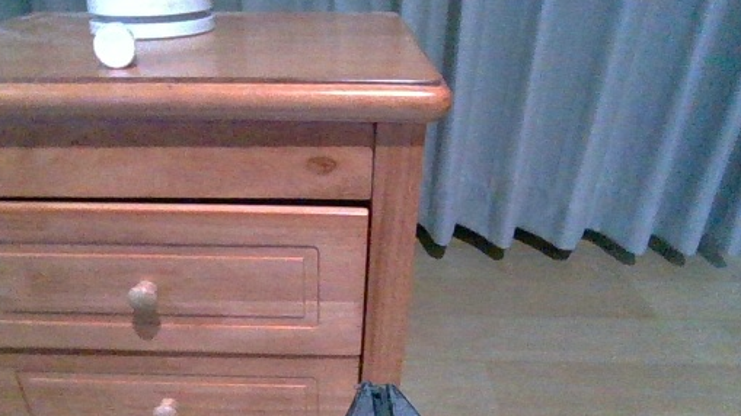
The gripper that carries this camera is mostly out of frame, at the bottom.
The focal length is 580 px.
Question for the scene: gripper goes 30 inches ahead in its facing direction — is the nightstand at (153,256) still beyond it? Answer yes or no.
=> no
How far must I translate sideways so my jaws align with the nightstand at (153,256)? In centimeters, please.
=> Roughly 15.7 centimeters to the left for the nightstand at (153,256).
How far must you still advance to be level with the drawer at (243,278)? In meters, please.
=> 0.358 meters ahead.
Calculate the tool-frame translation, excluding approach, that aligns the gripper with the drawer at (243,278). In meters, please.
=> The sideways and vertical offset from the gripper's axis to the drawer at (243,278) is 0.081 meters to the left and 0.185 meters down.
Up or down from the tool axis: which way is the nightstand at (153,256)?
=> In the gripper's frame, pointing straight at the nightstand at (153,256) requires the gripper to move down.
